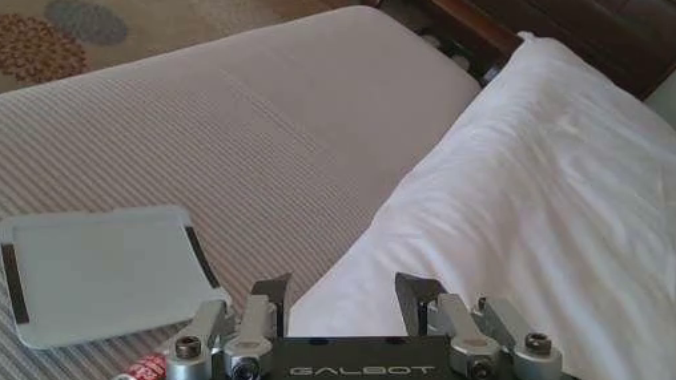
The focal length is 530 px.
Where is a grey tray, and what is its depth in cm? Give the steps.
Position in the image: (103, 274)
Edges: (7, 288), (203, 249)
Apparent size = sqrt((203 - 7)**2 + (288 - 249)**2) = 200 px
Physical size ~ 18.8 cm
Depth = focal length * physical size / apparent size = 530 * 18.8 / 200 = 49.8 cm
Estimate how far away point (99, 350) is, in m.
0.45
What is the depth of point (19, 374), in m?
0.41
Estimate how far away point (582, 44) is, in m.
2.69
